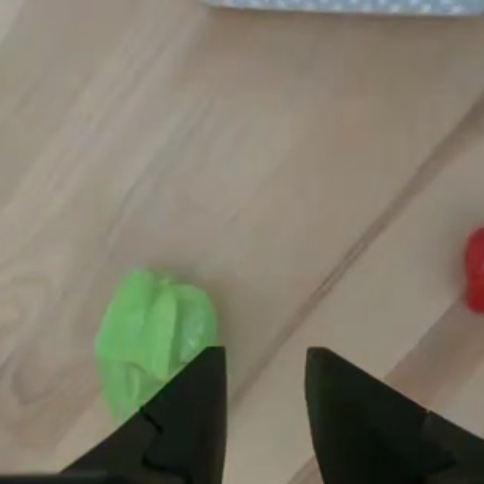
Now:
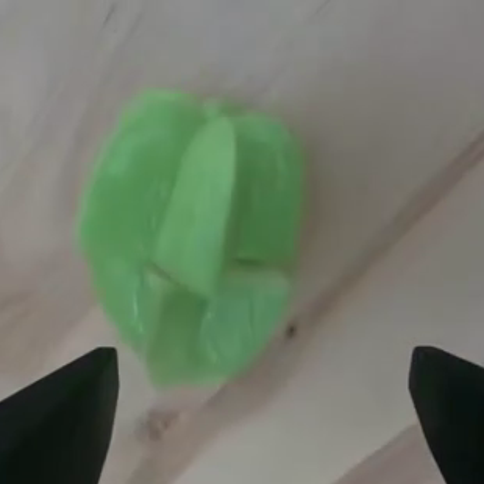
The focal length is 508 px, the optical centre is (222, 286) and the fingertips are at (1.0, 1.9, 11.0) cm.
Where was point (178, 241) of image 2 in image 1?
[149, 352]
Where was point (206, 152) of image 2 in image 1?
[161, 305]
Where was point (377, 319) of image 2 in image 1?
[274, 396]
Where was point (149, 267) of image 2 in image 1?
[133, 367]
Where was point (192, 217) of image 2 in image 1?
[156, 340]
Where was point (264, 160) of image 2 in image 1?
[191, 309]
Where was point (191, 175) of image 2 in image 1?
[154, 317]
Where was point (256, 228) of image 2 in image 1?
[190, 345]
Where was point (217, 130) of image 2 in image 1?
[167, 294]
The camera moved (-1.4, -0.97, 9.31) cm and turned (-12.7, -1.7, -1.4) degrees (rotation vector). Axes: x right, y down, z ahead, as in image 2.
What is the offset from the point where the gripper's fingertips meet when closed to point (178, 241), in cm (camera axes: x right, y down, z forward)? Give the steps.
Same point in image 1: (149, 352)
Lens distortion: small, but the parallax is too slight for a reliable depth
Depth ≈ 10.4 cm
Right of the camera = (x - centre x) · depth / focal length = (178 - 222) · 10.4 / 508 = -0.9 cm
Down from the camera = (y - centre y) · depth / focal length = (241 - 286) · 10.4 / 508 = -0.9 cm
From the fingertips = (right, down, depth) - fingertips = (-0.9, -0.9, 10.4) - (1.0, 1.9, 11.0) = (-1.9, -2.8, -0.6) cm
Between the fingers? no
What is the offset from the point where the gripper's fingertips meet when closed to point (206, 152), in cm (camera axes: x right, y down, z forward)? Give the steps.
Same point in image 1: (161, 305)
Lens distortion: small
Corrected for the turn = (161, 305) rotated by (12.7, 1.7, 1.4) degrees = (176, 190)
Shift in y = 190 - 152 = 38 px
Pixels from centre = 190 - 286 = -96 px
Depth = (focal length · move down - pixels from centre · move ahead) / shift = (508 · (-0.97) - (-96) · 9.31) / 38 = (-492.76 - (-893.76)) / 38 = 401 / 38 = 10.6 cm
Right of the camera = (x - centre x) · depth / focal length = (206 - 222) · 10.6 / 508 = -0.3 cm
Down from the camera = (y - centre y) · depth / focal length = (152 - 286) · 10.6 / 508 = -2.8 cm
From the fingertips = (right, down, depth) - fingertips = (-0.3, -2.8, 10.6) - (1.0, 1.9, 11.0) = (-1.3, -4.7, -0.4) cm
Between the fingers? no
